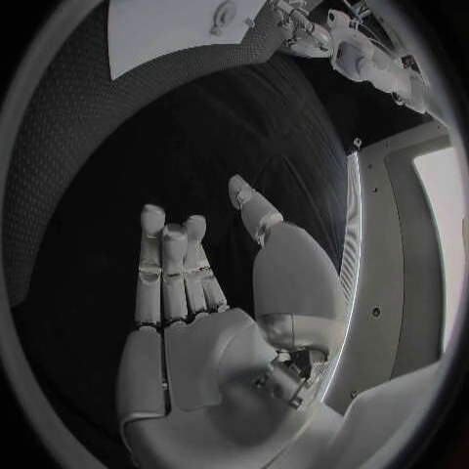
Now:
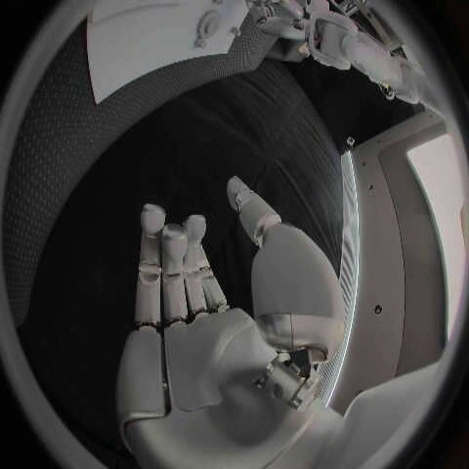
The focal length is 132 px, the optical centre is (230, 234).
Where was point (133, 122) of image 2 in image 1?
[144, 103]
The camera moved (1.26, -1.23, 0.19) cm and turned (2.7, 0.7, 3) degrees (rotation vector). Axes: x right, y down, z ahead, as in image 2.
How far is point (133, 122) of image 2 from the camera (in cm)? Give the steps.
In image 1: (144, 103)
Lens distortion: too large to triangulate
Depth ~ 20.0 cm
